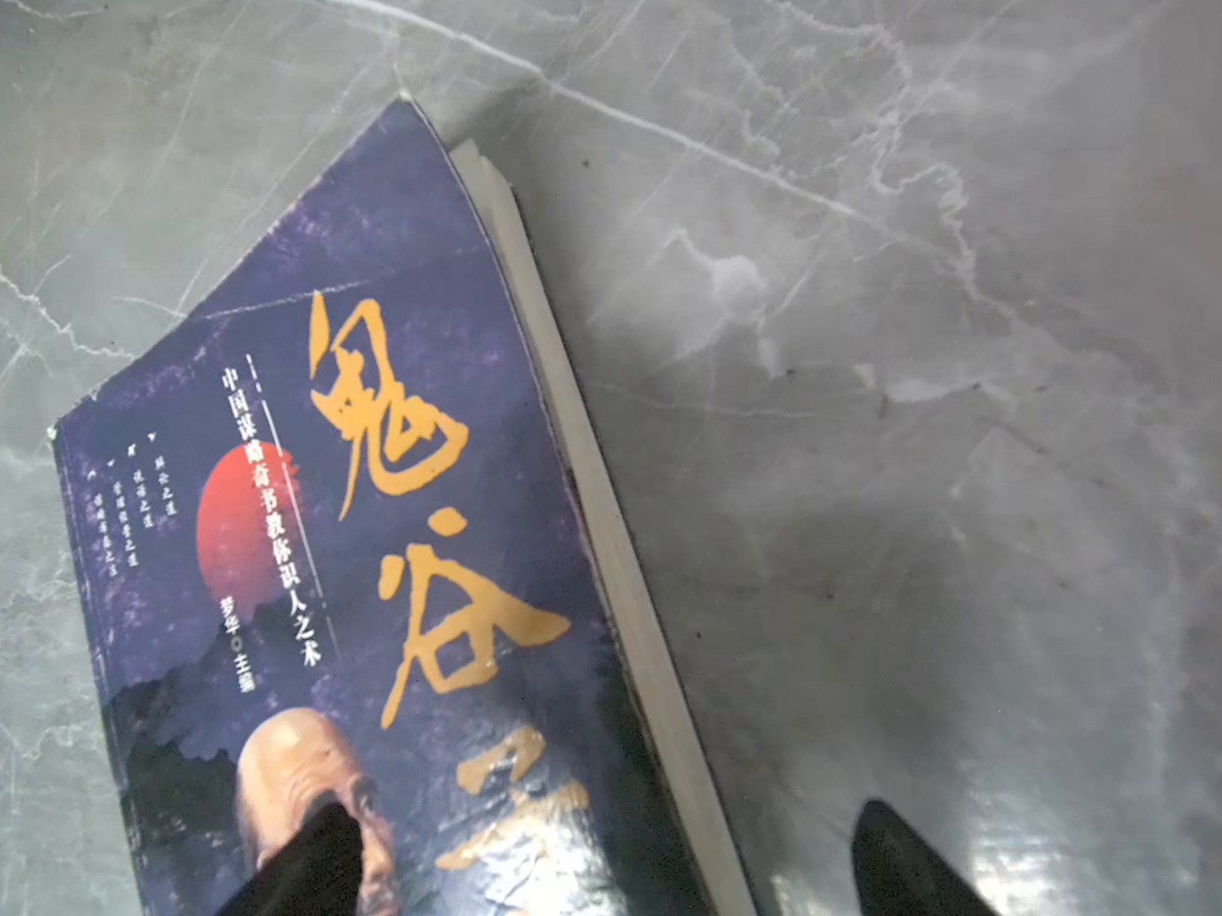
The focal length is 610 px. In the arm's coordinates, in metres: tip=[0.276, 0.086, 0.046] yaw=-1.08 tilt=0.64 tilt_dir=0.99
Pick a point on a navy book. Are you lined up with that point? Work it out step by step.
Navy book: pixel (357, 636)
Going straight down, the gripper lands at: (620, 794)
Gap right in the picture ≈ -0.060 m
Gap up in the picture ≈ 0.023 m
Picture right, in the arm's axes = (cos(yaw), sin(yaw)) = (cos(-1.08), sin(-1.08)) = (0.471, -0.882)
Picture up, in the arm's axes = (-sin(yaw), cos(yaw)) = (0.882, 0.471)
Move = gap right * picture right + gap up * picture up = -0.060 * (0.471, -0.882) + 0.023 * (0.882, 0.471) = (-0.008, 0.064) m
New position = tip + move = (0.276, 0.086) + (-0.008, 0.064) = (0.268, 0.150) m
Length of the move = sqrt((-0.008)^2 + 0.064^2) = 0.064 m
Lined up (within 0.02 m)? 0.064 >= 0.02, so no
